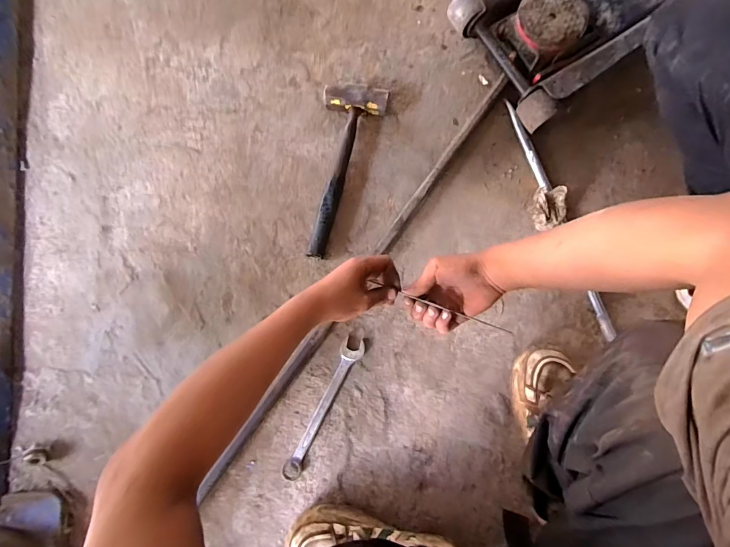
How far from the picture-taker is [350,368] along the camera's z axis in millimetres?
635

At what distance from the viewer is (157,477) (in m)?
0.273

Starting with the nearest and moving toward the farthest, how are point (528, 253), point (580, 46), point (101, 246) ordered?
point (528, 253), point (580, 46), point (101, 246)

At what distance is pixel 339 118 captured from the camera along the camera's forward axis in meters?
0.693

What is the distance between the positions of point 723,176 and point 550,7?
36.5cm

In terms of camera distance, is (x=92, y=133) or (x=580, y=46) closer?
(x=580, y=46)

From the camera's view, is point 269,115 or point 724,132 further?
point 269,115

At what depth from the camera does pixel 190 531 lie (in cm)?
28.2

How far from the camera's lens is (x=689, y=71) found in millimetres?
418

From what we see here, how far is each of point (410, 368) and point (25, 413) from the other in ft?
2.181

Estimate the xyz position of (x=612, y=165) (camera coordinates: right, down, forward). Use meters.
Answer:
(0.426, -0.186, 0.655)

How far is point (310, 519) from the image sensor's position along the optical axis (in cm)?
58.1

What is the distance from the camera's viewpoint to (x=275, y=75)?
28.18 inches

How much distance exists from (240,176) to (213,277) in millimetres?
190

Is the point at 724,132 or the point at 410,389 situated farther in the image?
the point at 410,389

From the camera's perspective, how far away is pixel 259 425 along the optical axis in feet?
2.086

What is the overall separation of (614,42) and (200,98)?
71.8 centimetres

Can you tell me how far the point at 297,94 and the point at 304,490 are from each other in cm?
69.1

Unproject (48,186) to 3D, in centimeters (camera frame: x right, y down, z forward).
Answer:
(-58.6, -16.0, 70.6)

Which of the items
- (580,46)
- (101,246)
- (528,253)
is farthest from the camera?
(101,246)

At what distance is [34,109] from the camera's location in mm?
740

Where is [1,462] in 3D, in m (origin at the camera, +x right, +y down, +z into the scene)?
(-0.611, 0.318, 0.641)

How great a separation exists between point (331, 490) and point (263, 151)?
0.595 m
